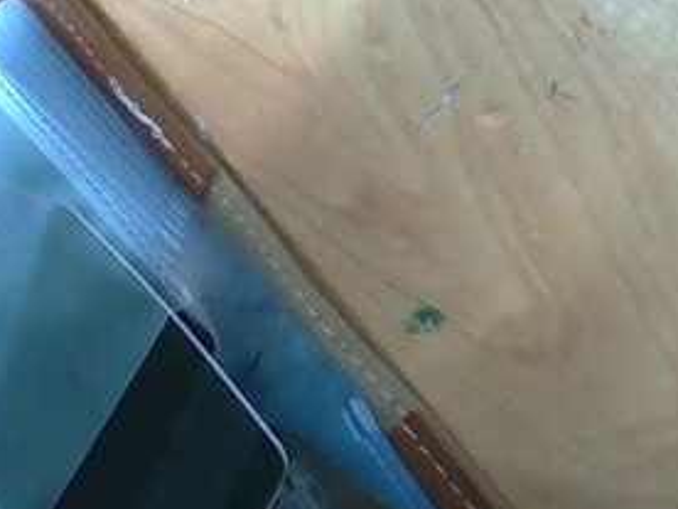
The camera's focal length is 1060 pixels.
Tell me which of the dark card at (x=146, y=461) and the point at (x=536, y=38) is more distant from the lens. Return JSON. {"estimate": "dark card at (x=146, y=461)"}
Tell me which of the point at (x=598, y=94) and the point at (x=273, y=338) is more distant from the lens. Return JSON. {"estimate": "point at (x=273, y=338)"}
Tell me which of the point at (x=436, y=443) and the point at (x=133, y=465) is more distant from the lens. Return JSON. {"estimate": "point at (x=133, y=465)"}
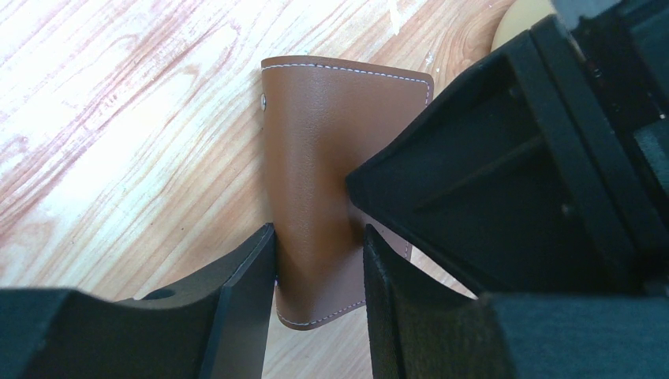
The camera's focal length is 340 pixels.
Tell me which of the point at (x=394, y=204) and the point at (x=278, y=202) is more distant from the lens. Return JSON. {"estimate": "point at (x=278, y=202)"}
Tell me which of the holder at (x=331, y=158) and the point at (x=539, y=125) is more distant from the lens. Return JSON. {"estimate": "holder at (x=331, y=158)"}
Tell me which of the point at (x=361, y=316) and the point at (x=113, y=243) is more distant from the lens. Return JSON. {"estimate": "point at (x=361, y=316)"}
